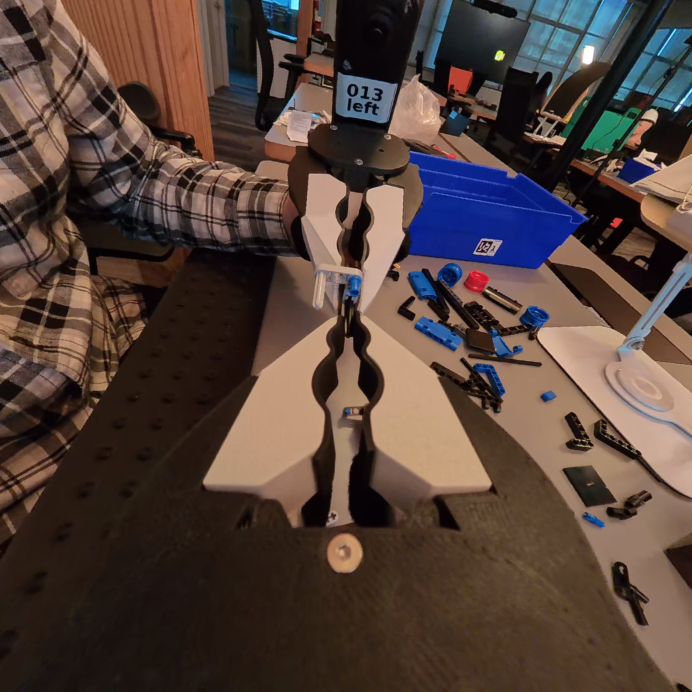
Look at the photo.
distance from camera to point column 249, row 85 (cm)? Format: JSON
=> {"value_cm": 467.0}
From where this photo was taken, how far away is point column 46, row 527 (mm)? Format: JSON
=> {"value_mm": 161}
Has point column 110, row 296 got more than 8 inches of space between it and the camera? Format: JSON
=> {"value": true}
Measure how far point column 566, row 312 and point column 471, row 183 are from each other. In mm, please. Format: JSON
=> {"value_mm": 328}
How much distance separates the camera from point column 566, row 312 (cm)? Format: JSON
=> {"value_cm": 46.5}
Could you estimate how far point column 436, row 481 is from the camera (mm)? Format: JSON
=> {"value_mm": 64}
